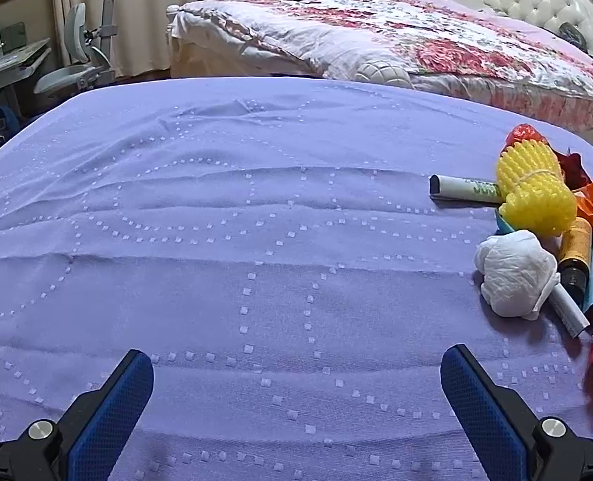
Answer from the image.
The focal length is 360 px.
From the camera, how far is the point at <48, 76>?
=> 1.63m
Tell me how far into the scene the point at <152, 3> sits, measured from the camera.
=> 2.00m
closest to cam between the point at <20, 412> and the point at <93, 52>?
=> the point at <20, 412>
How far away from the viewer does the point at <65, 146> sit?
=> 0.29m
